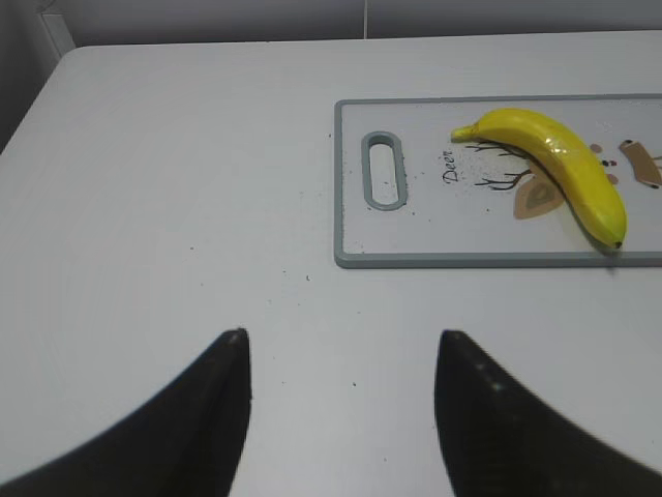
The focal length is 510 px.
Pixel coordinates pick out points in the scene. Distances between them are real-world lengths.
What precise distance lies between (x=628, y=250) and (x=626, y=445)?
0.160 m

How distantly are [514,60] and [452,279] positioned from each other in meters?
0.334

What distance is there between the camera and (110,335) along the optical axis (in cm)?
38.1

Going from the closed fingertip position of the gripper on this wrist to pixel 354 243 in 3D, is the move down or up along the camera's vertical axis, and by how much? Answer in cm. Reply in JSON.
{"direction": "up", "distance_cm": 2.4}

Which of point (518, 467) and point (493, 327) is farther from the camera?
point (493, 327)

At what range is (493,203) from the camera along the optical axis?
451 mm

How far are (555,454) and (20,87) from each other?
29.72 inches

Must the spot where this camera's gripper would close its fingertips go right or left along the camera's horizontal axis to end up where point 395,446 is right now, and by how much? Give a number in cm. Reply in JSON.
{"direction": "right", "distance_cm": 3.7}

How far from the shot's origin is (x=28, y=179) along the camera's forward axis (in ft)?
1.621

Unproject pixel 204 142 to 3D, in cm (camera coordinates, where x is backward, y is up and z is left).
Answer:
(-52.4, 9.4, 13.4)

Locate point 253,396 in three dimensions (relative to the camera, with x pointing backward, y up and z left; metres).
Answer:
(-0.349, -0.111, 0.055)

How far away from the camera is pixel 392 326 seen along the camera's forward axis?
38.0 cm

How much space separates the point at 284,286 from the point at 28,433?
197 millimetres

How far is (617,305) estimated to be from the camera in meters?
0.389

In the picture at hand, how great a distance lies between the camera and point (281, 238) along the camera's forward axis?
1.438 feet

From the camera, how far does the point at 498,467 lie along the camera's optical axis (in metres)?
0.080

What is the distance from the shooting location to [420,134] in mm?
516

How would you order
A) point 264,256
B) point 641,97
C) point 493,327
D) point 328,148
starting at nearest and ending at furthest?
point 493,327
point 264,256
point 328,148
point 641,97

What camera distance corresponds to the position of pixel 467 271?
413mm

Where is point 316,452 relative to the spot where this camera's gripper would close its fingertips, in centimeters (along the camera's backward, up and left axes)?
(-20.4, -10.7, 1.4)

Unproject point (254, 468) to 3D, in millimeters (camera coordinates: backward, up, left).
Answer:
(-319, -147, 49)

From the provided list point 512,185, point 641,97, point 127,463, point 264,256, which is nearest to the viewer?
point 127,463

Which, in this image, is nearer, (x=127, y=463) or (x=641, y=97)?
(x=127, y=463)

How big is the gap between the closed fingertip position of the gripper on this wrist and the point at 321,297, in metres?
0.279

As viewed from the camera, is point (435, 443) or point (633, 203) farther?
point (633, 203)

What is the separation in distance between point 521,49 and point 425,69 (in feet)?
0.415

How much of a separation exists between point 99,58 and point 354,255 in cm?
44.3
